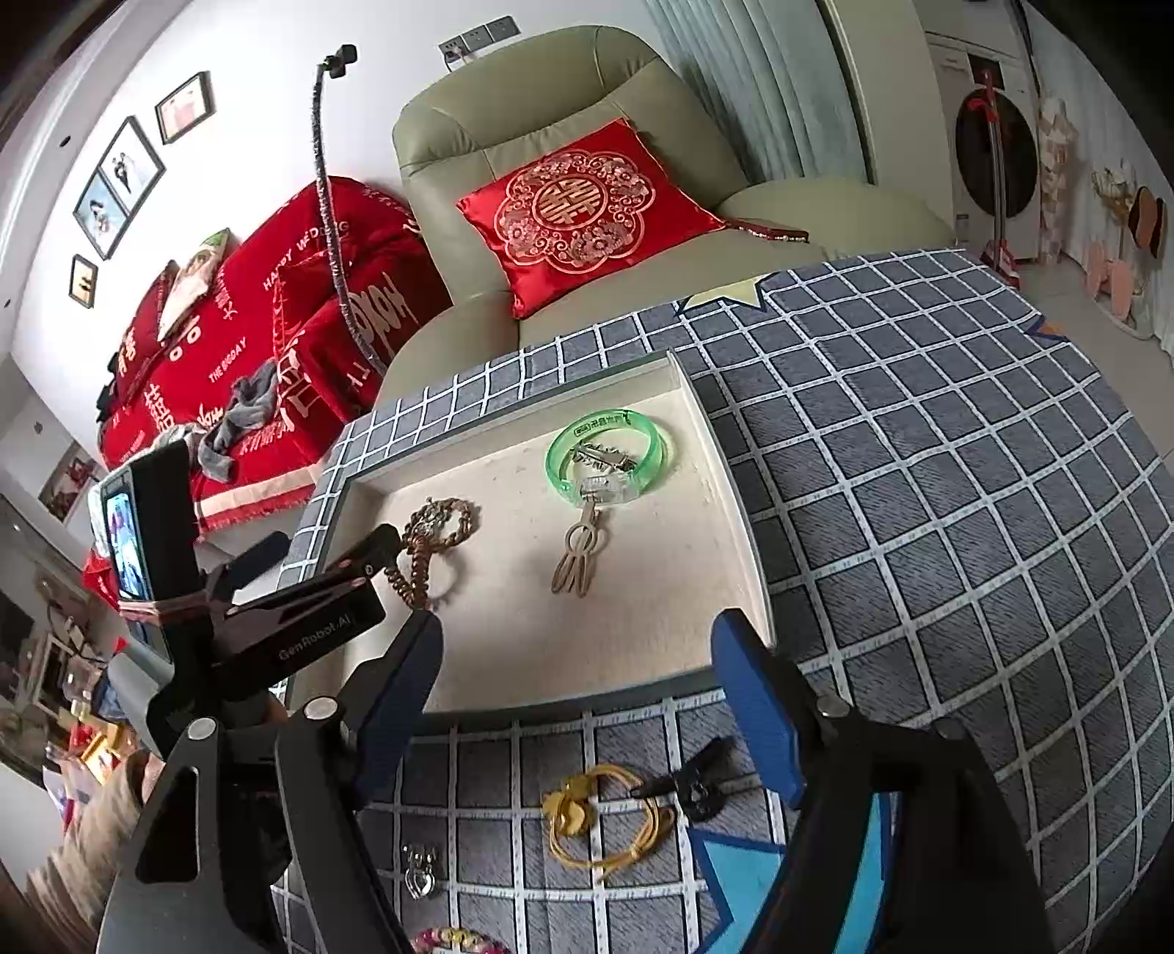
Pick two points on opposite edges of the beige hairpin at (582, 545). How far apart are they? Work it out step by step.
True span ≈ 5.4 cm
Endpoints: (567, 592), (596, 504)
Span in the image = √((596 − 567)² + (592 − 504)²) = 93 px
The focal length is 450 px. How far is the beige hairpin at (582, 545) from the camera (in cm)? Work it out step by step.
Depth = focal length × true span / span in the image = 450 × 5.4 / 93 = 26.1 cm
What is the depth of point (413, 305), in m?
1.123
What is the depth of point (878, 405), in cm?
23.2
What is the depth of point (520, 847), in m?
0.165
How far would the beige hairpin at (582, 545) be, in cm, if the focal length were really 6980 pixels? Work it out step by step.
Depth = focal length × true span / span in the image = 6980 × 5.4 / 93 = 405.3 cm
